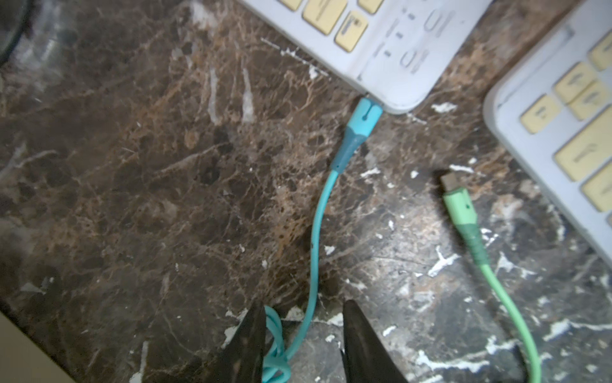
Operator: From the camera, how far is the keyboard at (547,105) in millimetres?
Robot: 88 millimeters
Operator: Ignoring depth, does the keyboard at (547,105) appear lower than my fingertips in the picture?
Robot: no
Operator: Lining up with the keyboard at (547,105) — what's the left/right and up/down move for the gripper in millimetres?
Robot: right by 101 millimeters, then up by 78 millimeters
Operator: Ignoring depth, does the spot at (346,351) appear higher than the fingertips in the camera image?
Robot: no
